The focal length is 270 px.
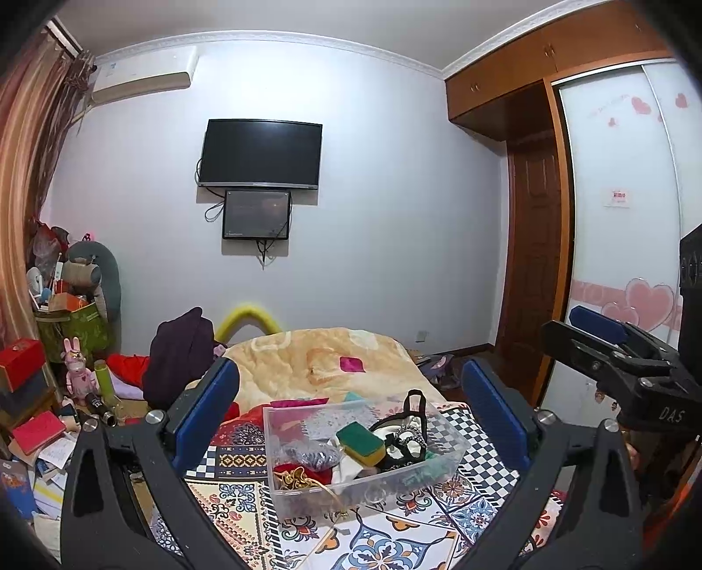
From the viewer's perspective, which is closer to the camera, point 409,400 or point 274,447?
point 274,447

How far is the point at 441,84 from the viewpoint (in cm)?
179.2

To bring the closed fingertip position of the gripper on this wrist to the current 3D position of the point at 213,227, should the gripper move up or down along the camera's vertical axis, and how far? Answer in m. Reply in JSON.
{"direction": "up", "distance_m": 0.368}

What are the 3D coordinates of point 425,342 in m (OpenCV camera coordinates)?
(0.604, 0.483, 2.104)

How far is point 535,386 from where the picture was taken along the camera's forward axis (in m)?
1.225

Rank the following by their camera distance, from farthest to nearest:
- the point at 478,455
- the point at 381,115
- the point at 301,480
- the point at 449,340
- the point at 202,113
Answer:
1. the point at 449,340
2. the point at 381,115
3. the point at 202,113
4. the point at 478,455
5. the point at 301,480

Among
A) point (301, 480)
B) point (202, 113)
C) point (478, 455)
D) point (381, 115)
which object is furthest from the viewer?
point (381, 115)

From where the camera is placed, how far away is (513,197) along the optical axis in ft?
6.769

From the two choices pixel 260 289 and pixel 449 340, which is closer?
pixel 260 289

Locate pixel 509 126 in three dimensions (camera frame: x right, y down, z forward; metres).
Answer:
(1.336, -1.322, 1.708)

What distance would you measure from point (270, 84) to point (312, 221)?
3.340 ft

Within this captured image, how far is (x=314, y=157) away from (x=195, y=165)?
0.751m

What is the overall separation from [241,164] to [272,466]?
5.079 feet

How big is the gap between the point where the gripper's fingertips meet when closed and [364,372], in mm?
782

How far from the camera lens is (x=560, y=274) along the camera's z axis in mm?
1110

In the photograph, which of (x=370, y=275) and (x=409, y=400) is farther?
(x=370, y=275)

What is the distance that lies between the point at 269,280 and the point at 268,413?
4.410 ft

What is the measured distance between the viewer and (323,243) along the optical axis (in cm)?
169.2

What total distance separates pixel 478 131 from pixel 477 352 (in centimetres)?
206.6

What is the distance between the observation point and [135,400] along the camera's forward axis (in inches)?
28.00

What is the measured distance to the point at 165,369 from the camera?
2.327 feet

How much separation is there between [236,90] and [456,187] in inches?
70.92

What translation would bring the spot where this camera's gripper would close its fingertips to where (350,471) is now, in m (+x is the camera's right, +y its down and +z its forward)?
(-0.001, 0.186, 0.130)

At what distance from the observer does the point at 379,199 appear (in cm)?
176.9

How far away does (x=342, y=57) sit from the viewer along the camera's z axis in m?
1.492

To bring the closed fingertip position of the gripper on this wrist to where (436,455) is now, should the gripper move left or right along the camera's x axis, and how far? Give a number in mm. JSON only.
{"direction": "right", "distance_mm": 125}

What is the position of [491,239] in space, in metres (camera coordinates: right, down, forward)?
(1.265, -0.399, 2.185)
